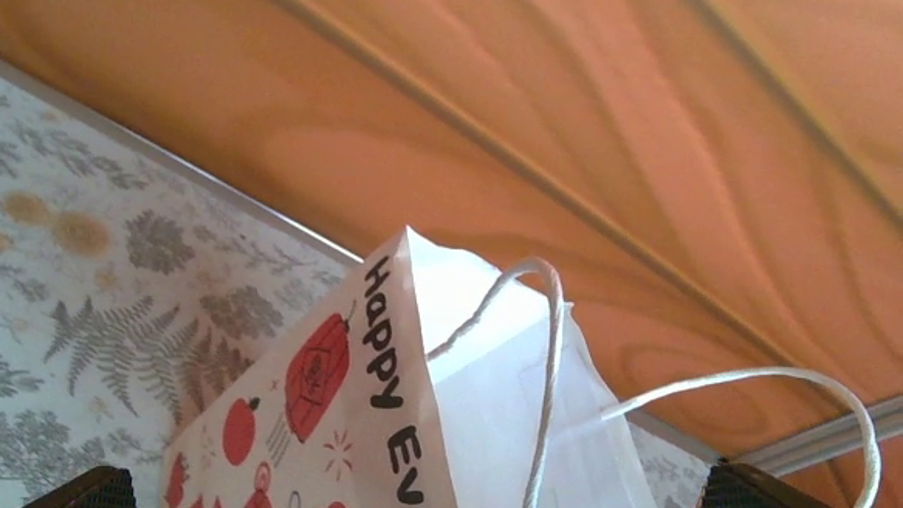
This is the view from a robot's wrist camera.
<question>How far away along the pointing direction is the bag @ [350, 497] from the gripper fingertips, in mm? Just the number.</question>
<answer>100</answer>
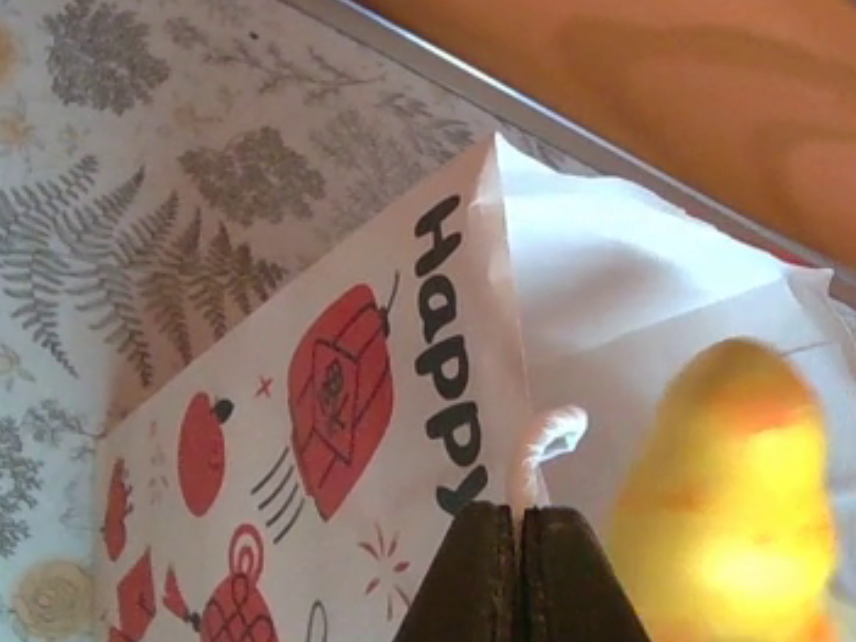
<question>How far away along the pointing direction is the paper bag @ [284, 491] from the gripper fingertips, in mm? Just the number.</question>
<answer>101</answer>
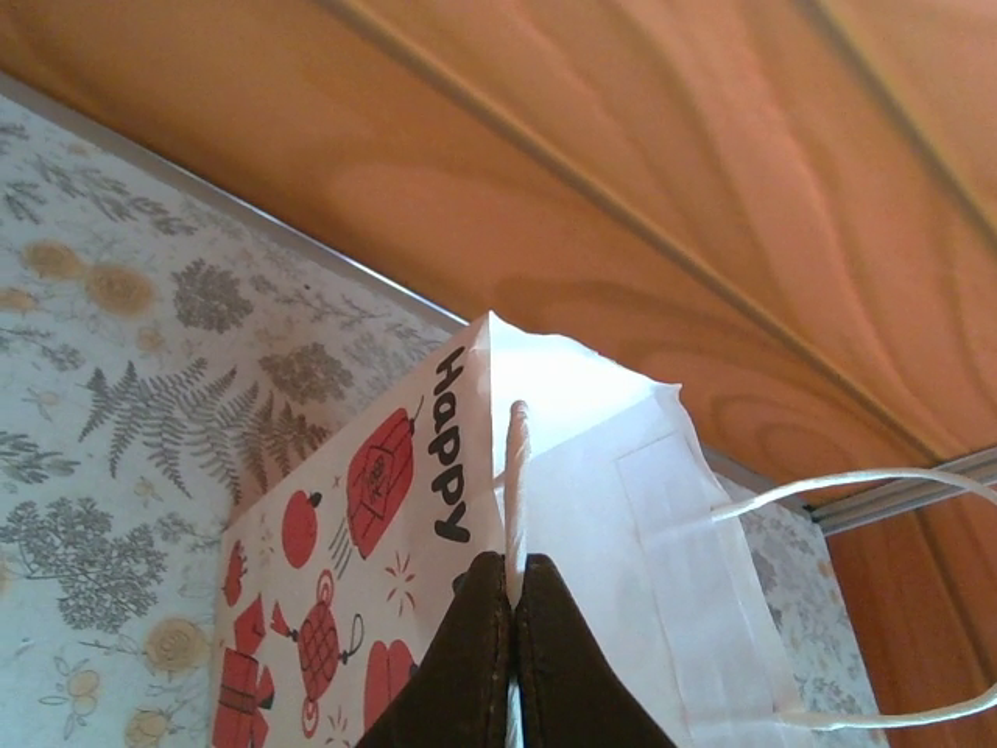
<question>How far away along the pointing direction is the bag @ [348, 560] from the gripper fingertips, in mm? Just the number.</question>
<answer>106</answer>
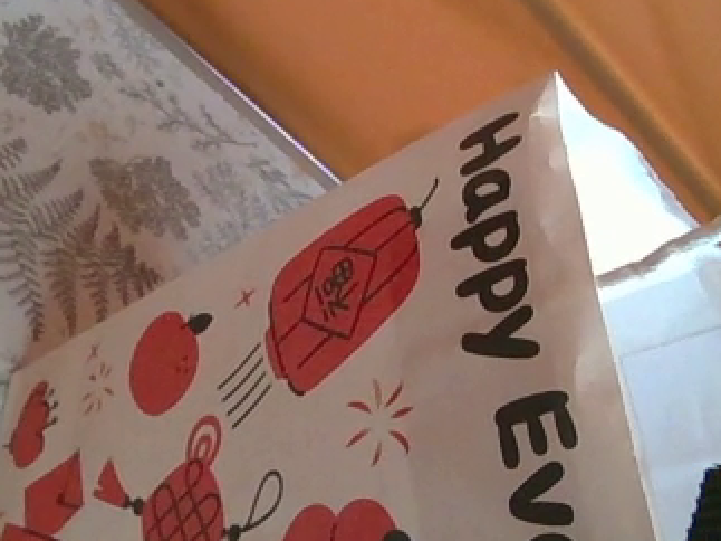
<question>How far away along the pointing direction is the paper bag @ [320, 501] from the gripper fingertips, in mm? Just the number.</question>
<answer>90</answer>
